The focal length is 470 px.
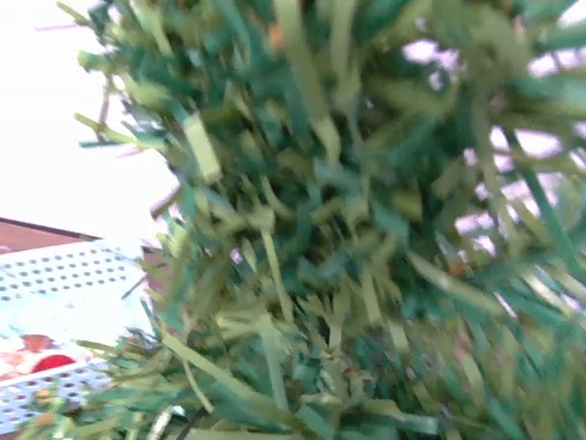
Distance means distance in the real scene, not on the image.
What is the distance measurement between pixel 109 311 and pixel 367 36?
23.36 inches

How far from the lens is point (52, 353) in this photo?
0.510 m

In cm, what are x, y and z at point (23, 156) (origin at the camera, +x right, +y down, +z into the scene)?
(-42.8, -10.1, 72.0)

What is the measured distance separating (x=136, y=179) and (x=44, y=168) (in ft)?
0.537

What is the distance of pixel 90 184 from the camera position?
0.716 metres

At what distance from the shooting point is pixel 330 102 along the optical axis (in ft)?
0.254

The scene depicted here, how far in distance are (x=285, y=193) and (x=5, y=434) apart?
0.507 m

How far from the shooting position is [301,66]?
0.241ft

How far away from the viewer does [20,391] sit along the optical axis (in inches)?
16.19

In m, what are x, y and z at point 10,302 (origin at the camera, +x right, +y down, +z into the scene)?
(-0.367, 0.107, 0.578)

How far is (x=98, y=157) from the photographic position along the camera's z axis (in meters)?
0.686

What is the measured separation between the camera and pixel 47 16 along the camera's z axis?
590mm

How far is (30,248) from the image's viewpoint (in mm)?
704

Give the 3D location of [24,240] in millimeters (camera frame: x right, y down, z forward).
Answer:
(-431, 32, 722)

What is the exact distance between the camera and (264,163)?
0.086 m

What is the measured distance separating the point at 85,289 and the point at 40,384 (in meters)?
0.210

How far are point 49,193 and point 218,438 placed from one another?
787 mm

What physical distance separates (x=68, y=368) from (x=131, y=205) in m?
0.347
